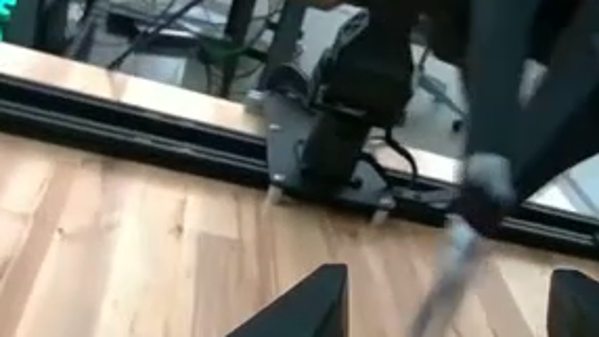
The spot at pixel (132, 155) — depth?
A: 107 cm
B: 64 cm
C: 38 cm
B
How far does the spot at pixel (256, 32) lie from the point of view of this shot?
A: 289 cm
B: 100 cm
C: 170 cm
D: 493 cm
A
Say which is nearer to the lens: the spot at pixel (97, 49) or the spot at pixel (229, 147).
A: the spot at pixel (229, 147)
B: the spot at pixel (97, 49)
A
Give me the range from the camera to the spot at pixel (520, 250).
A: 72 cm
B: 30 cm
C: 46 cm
A
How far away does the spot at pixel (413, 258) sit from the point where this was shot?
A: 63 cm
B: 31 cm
A
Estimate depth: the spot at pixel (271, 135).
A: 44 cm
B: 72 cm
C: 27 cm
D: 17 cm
B
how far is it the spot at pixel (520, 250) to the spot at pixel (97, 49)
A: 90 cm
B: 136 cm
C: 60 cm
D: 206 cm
D
